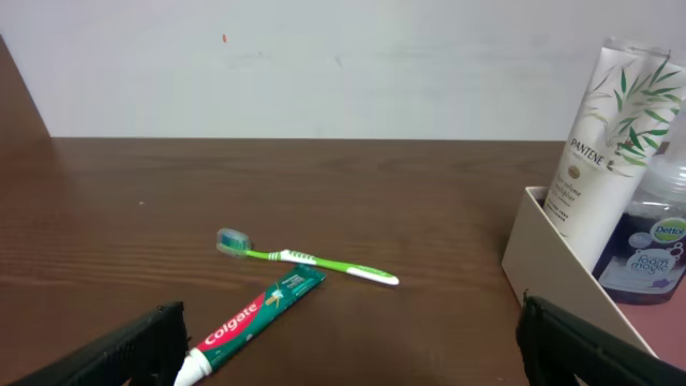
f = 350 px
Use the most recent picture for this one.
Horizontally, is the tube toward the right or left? Right
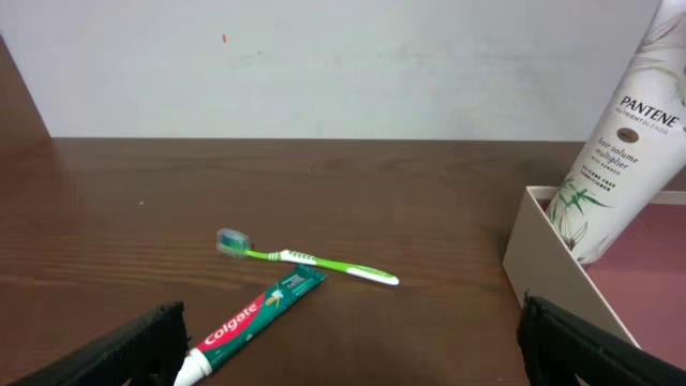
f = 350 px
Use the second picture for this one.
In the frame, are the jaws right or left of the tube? Left
